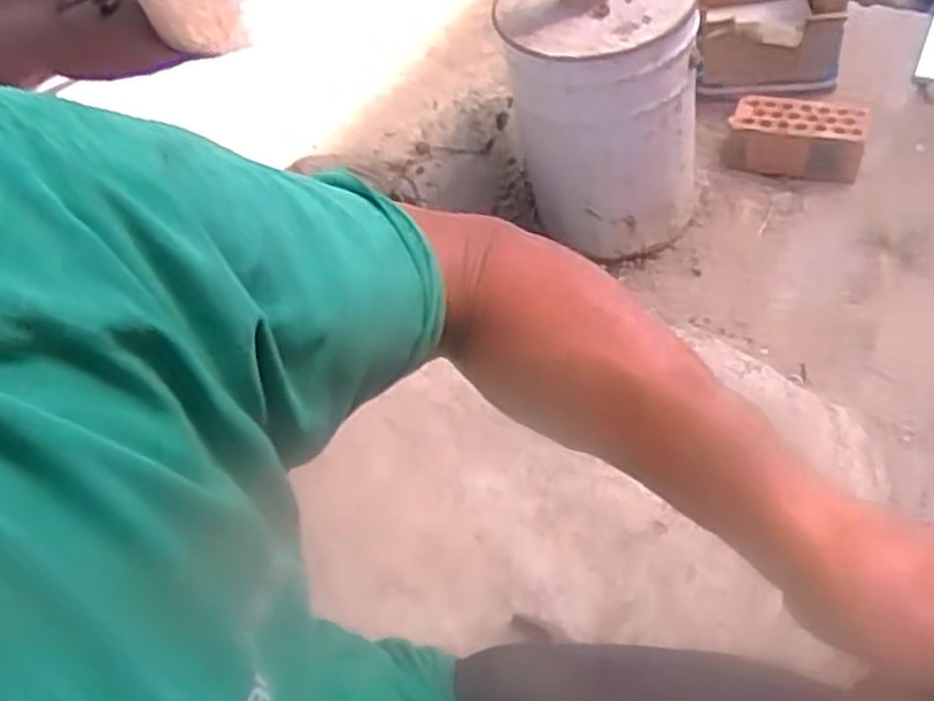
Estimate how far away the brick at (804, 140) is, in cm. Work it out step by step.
Endpoints: (725, 135), (866, 144)
Real size ≈ 26.0 cm
Size in the image = √((866 - 725)² + (144 - 135)²) = 141 px
Focal length ≈ 840 px
Depth = focal length · real size / size in the image = 840 · 26.0 / 141 = 154.9 cm
